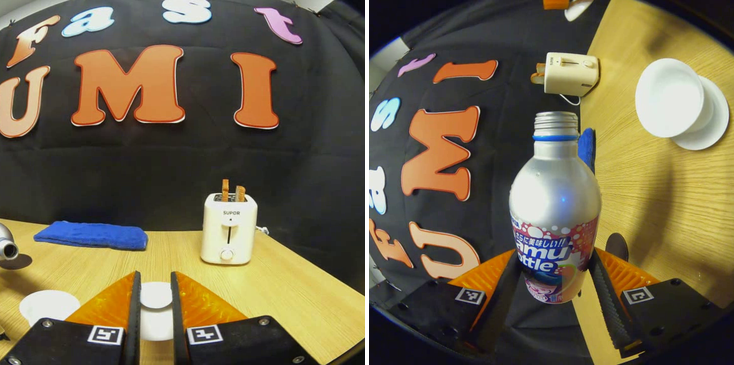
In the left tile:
From the viewpoint of this photo, the spot at <136, 49> is 563 mm away.
The range from the camera to the spot at <108, 120> is 615 mm.
The estimated depth of the spot at <311, 130> from the camera is 580 mm.
A straight line from the spot at <136, 49> to the spot at <196, 157> would be 502 mm long.
